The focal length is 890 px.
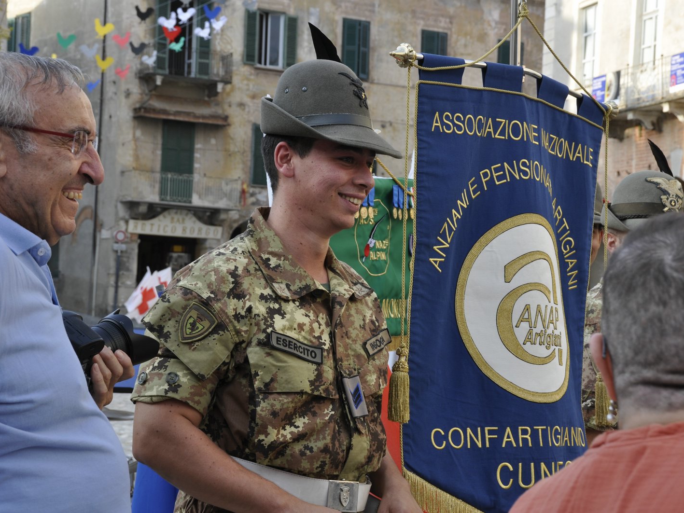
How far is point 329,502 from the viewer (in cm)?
213

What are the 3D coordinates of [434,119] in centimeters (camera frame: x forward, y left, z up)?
(284, -29, 44)

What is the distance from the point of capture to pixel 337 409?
85.5 inches

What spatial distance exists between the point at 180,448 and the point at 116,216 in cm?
2183

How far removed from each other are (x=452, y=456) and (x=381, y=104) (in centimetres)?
2211

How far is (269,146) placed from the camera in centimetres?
237

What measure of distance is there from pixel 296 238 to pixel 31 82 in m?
0.80

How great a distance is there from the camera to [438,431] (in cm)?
271

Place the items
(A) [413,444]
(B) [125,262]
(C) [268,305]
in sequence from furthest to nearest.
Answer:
1. (B) [125,262]
2. (A) [413,444]
3. (C) [268,305]

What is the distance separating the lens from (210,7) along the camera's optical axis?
23.4 m

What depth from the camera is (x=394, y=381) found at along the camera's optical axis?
8.51ft

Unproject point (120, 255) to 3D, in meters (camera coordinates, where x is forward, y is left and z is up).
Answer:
(22.64, 5.64, 0.02)

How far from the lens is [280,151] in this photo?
2329mm

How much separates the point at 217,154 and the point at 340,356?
21772 millimetres

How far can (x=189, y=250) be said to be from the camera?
2399 centimetres

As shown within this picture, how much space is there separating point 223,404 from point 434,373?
0.86 meters

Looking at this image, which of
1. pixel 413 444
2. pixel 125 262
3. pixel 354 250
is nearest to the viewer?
pixel 413 444

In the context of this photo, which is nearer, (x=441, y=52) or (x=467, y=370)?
(x=467, y=370)

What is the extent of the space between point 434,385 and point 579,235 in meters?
0.93

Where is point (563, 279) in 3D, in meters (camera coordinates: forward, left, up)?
(3.20, -0.80, -0.08)

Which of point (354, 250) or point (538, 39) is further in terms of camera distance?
point (538, 39)

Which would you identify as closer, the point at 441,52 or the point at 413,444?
the point at 413,444

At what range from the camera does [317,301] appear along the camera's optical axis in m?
2.27
